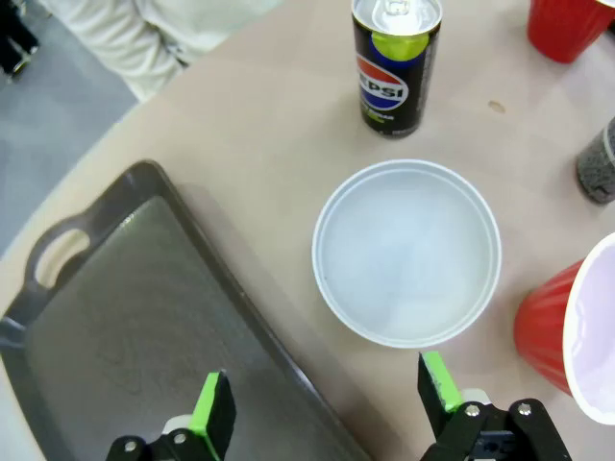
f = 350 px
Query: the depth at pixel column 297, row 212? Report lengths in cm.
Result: About 26.1 centimetres from the camera.
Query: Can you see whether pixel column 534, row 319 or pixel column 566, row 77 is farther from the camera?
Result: It's pixel column 566, row 77.
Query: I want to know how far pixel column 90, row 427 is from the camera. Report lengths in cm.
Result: I'd say 24.4 centimetres.
